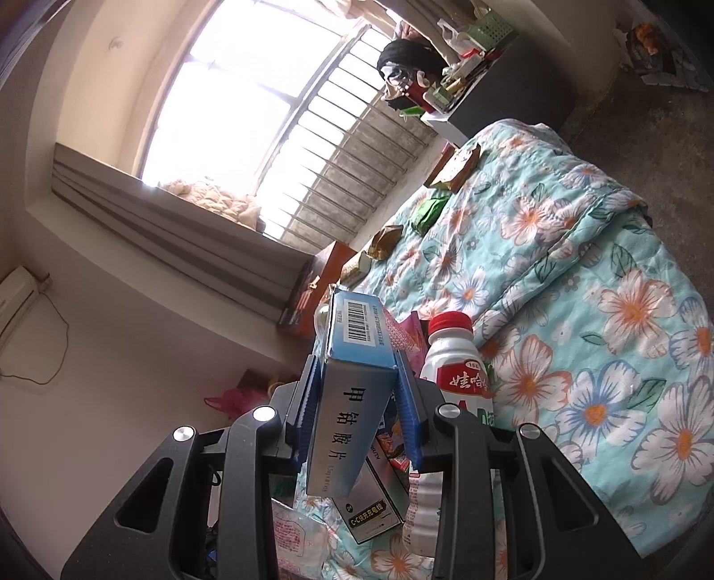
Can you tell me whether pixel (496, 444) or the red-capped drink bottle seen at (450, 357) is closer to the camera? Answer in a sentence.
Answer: Comparing pixel (496, 444) and the red-capped drink bottle seen at (450, 357), the smaller distance from the camera belongs to pixel (496, 444).
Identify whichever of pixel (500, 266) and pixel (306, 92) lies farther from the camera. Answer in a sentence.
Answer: Of the two, pixel (500, 266) and pixel (306, 92), the farther is pixel (306, 92).
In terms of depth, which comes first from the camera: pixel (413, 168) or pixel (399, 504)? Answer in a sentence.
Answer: Between pixel (413, 168) and pixel (399, 504), the one closer to the camera is pixel (399, 504).
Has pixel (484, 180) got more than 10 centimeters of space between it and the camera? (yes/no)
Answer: yes
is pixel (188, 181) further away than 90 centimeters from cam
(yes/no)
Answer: yes
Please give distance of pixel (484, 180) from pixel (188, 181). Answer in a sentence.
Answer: Measured in 3D, the distance from pixel (484, 180) to pixel (188, 181) is 227.8 centimeters.
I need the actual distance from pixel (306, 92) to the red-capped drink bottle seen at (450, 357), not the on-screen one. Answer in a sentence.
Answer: The straight-line distance between pixel (306, 92) and the red-capped drink bottle seen at (450, 357) is 242.2 centimeters.
